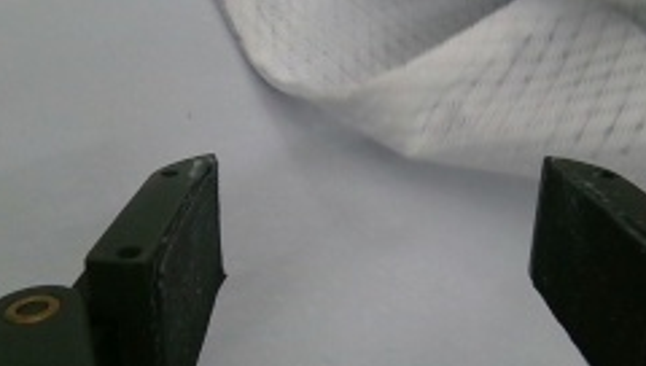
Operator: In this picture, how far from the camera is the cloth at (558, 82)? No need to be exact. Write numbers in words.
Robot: Seventeen centimetres.
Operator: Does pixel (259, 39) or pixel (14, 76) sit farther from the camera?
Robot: Pixel (259, 39).
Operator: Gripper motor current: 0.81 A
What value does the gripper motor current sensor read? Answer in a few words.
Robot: 0.81 A
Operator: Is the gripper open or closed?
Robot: The gripper is open.
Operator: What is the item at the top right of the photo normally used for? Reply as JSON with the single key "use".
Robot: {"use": "wiping or drying things"}
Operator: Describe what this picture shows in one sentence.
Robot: Two dark gripper fingers are held apart over a plain pale surface, with a white textured cloth lying at the top right.
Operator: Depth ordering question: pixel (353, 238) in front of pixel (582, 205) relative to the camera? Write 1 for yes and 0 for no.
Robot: 0
